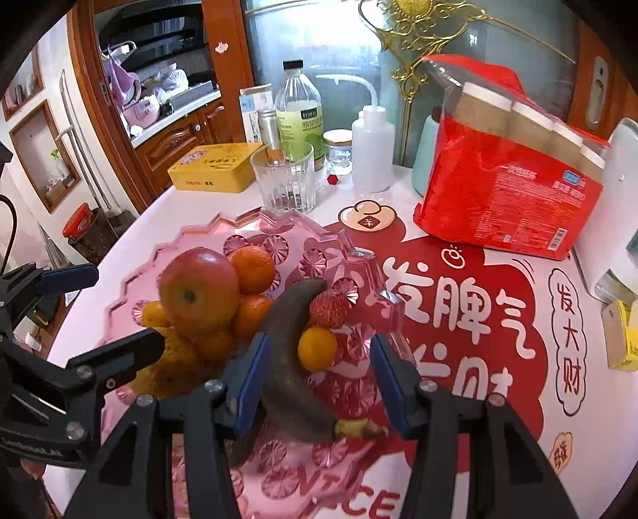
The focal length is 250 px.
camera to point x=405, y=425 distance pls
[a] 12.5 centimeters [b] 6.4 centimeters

[b]

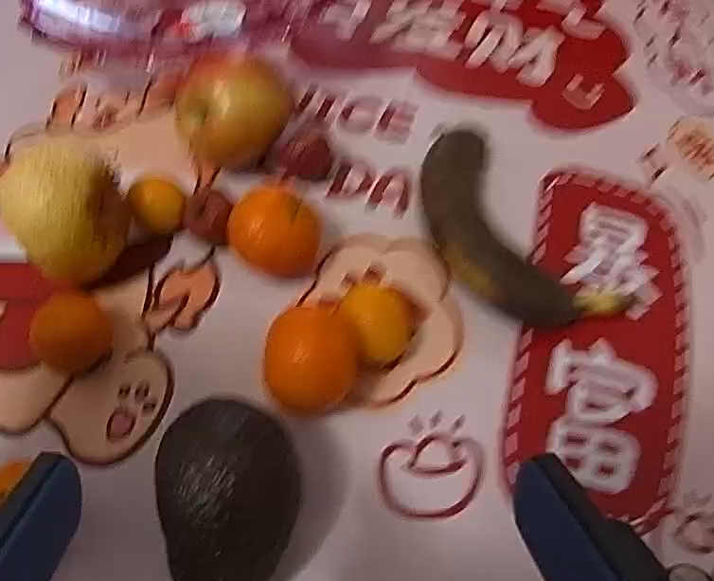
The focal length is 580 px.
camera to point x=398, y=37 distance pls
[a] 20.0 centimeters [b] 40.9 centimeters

[b]

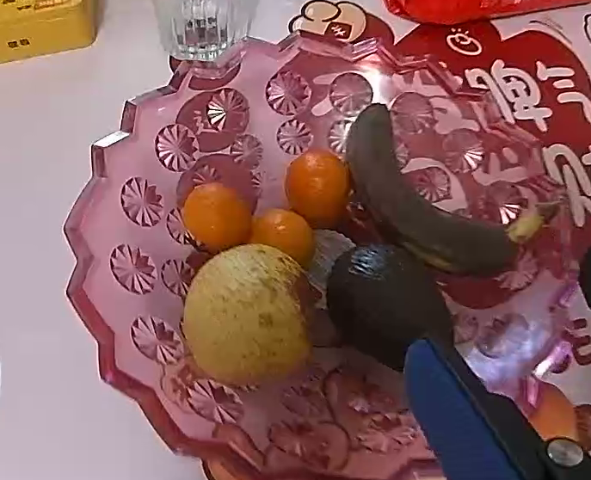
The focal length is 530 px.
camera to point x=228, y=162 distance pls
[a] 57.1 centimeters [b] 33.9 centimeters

[b]

